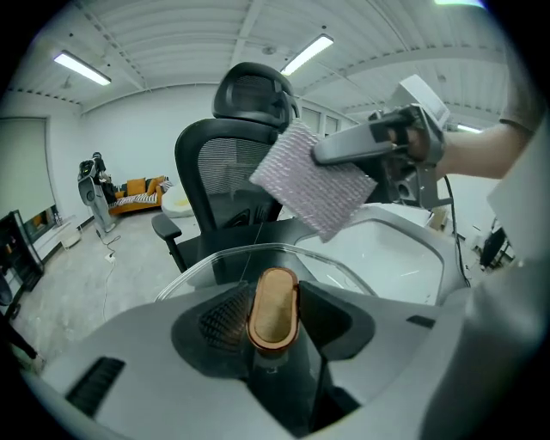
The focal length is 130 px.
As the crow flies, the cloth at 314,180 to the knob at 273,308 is 12.7 cm.
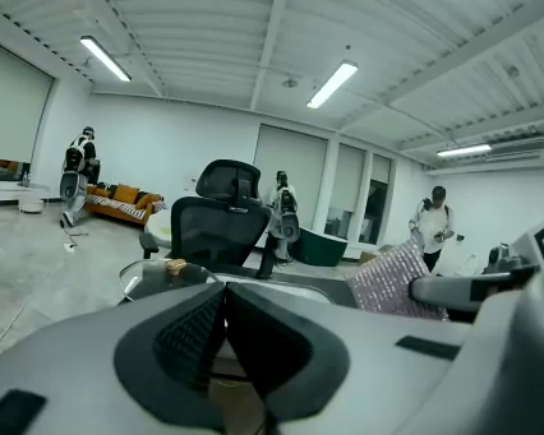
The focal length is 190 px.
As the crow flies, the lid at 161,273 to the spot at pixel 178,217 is 25.2 cm.
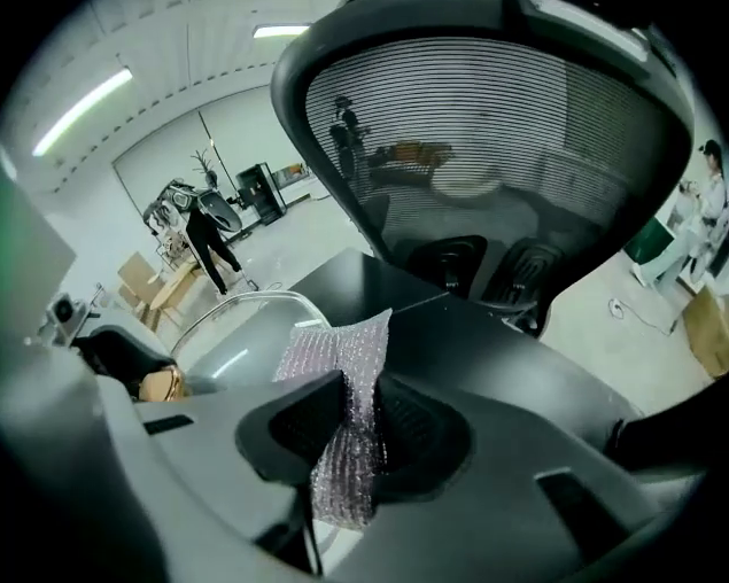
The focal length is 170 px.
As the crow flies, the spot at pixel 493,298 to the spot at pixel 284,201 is 395.4 cm.
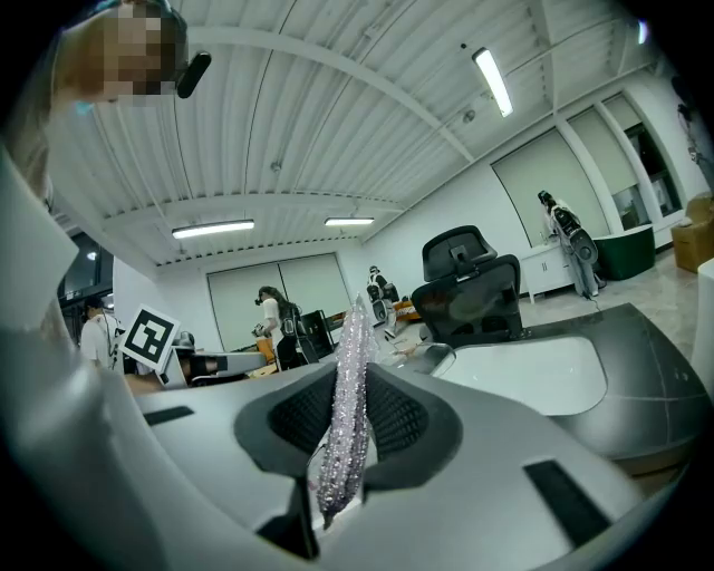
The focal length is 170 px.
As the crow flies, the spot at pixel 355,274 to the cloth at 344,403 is 514.8 cm.
